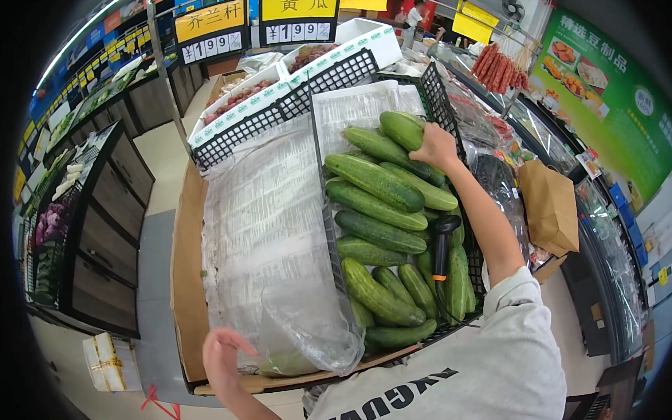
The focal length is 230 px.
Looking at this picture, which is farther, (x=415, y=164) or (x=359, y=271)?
(x=415, y=164)

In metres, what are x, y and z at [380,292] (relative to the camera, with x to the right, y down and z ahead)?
(0.089, 0.170, 0.435)

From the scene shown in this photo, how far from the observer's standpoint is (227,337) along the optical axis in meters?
0.242

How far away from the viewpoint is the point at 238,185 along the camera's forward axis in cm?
71.9

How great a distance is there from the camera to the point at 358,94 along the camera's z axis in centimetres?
60.4

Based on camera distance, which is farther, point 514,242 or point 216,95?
point 216,95

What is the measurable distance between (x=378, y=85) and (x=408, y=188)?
369 millimetres

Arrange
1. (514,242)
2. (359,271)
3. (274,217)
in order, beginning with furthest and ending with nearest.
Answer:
(274,217)
(359,271)
(514,242)

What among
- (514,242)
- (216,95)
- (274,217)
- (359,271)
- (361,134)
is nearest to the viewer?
(514,242)

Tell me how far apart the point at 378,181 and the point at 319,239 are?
208 mm

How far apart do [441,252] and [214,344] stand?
1.586 feet

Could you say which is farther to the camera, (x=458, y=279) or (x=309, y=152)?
(x=309, y=152)

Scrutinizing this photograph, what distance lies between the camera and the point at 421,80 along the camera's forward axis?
0.663m

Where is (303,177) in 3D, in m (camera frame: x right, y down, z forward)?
(-0.089, -0.087, 0.603)

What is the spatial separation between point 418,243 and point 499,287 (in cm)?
25.4

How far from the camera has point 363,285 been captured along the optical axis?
1.406 ft

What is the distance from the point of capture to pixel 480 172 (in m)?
0.546

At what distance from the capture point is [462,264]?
466 mm

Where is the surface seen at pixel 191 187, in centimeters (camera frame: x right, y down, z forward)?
(-49.9, -7.6, 65.2)

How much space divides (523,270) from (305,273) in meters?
0.453

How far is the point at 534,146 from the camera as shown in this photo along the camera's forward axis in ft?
5.018

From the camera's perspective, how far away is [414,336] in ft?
1.437

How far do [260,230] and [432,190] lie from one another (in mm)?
459
